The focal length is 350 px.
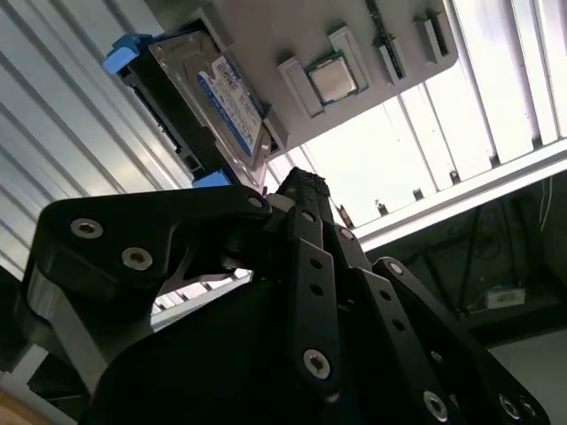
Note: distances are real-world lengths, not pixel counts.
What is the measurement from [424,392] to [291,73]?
28.0 cm

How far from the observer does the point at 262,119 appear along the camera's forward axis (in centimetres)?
30.1

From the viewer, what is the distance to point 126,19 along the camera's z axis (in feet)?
0.976

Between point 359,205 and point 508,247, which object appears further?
point 508,247

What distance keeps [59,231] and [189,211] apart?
0.103 feet

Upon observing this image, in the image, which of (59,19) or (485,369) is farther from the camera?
(59,19)

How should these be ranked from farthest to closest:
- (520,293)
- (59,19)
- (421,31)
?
(520,293) > (59,19) > (421,31)

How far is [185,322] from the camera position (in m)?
0.069

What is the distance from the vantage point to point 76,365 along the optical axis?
6.7cm

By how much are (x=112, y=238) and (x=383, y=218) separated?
35.0 centimetres

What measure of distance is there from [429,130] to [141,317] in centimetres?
33.1

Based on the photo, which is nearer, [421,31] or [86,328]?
[86,328]

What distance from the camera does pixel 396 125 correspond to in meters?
0.336

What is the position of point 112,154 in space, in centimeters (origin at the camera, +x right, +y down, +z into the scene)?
(-17.7, -5.9, 36.4)

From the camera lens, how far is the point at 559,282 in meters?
1.453

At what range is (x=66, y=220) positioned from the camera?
0.238 feet

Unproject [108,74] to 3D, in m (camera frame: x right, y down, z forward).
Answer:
(-0.160, -0.126, 0.323)

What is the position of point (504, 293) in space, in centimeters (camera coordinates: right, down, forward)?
(96.3, 35.8, 150.4)

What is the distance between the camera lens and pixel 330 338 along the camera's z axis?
71 millimetres

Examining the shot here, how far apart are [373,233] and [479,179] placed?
0.123 m

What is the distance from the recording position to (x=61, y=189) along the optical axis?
15.31 inches

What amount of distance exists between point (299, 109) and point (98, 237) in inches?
10.77

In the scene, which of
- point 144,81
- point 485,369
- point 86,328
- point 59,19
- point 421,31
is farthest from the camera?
point 59,19
